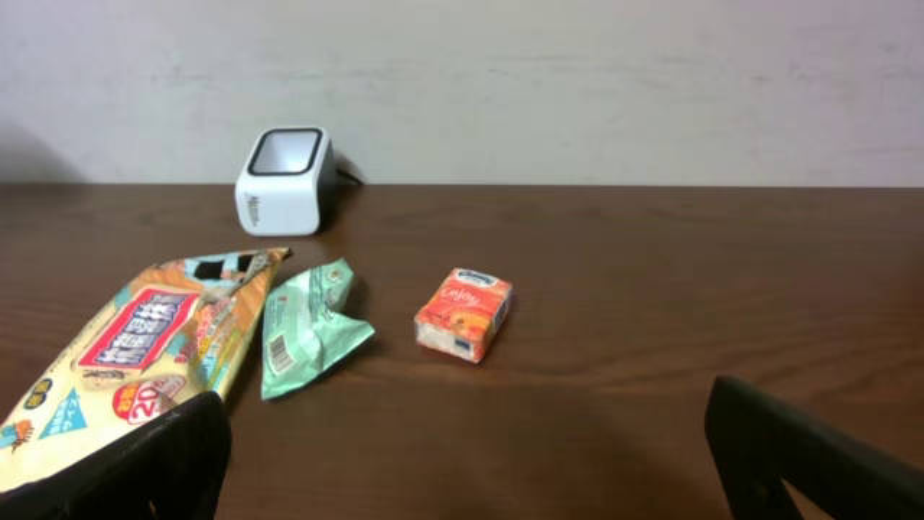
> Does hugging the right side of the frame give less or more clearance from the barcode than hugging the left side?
more
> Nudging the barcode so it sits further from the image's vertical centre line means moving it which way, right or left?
left
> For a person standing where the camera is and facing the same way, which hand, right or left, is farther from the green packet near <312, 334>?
right
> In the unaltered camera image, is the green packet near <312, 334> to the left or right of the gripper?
left
